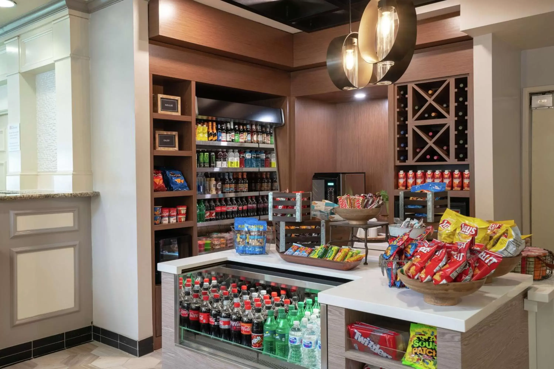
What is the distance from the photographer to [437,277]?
5.41 feet

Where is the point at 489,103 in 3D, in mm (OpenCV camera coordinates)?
(1802, -691, 3959)

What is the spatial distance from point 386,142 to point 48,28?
3.85m

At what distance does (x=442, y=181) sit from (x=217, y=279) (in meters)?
2.55

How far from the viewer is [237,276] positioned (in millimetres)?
2686

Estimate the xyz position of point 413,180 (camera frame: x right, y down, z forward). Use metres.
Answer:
(1.33, -0.04, 4.53)

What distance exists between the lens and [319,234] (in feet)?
8.96

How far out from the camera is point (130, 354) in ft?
12.8

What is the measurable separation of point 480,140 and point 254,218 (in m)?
2.18

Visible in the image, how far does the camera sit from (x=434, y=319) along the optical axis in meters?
1.62

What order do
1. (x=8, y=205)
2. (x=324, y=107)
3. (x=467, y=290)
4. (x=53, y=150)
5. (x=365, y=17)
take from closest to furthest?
(x=467, y=290), (x=365, y=17), (x=8, y=205), (x=53, y=150), (x=324, y=107)

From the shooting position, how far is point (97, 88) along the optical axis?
421cm

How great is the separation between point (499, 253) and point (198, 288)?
1.58 metres

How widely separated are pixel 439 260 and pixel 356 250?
829 mm

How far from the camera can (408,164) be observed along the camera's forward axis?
4516 millimetres

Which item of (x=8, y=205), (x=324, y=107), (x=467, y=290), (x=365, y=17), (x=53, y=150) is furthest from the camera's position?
(x=324, y=107)

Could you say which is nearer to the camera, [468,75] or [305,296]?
[305,296]

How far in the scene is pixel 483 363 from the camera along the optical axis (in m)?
1.76

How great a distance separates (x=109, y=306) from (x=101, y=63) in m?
2.16

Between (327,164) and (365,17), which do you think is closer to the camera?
(365,17)

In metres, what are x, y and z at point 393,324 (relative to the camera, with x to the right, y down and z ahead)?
(0.51, 0.61, 2.02)

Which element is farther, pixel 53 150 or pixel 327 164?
pixel 327 164

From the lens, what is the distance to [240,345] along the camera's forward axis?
91.1 inches
